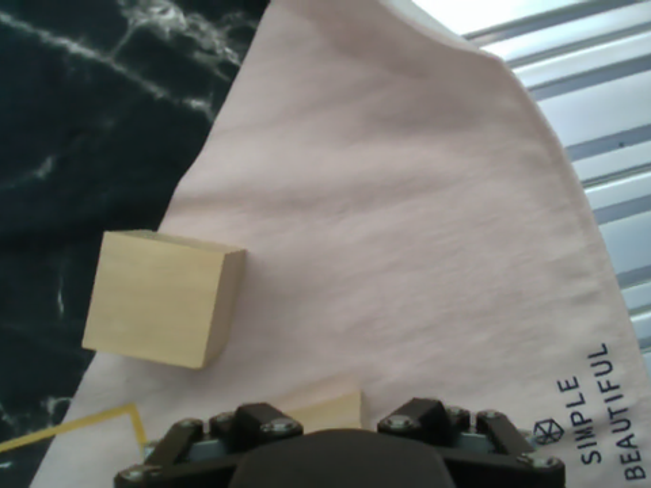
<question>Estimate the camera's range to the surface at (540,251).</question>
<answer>34.9 cm</answer>
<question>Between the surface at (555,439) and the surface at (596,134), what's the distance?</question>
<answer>17.8 cm</answer>
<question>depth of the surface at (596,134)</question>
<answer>35.2 cm</answer>
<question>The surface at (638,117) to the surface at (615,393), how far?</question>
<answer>16.0 cm</answer>
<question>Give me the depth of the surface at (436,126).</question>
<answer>35.3 cm</answer>
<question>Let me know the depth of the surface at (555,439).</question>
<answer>35.0 cm</answer>
